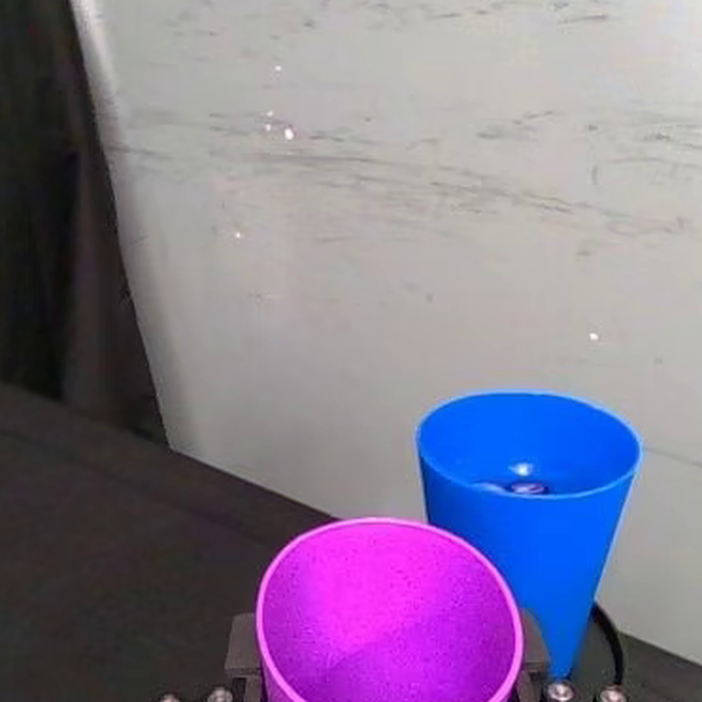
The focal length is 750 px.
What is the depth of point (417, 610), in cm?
16.7
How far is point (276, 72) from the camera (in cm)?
69.7
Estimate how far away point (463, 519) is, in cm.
20.2
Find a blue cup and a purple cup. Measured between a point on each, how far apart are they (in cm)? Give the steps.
Blue cup: pixel (529, 472), depth: about 24.9 cm
Purple cup: pixel (387, 621), depth: about 17.0 cm
Difference across the image: about 6.0 cm
Depth difference = 24.9 - 17.0 = 7.9 cm
Total distance = sqrt(difference across the image^2 + depth difference^2) = sqrt(6.0^2 + 7.9^2) = 9.9 cm
